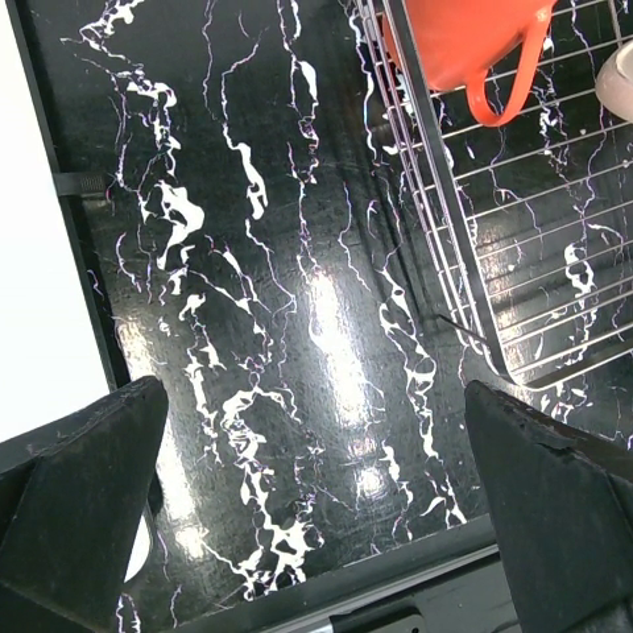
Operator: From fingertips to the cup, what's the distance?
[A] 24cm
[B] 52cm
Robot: A
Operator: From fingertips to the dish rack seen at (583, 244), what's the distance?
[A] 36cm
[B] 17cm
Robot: A
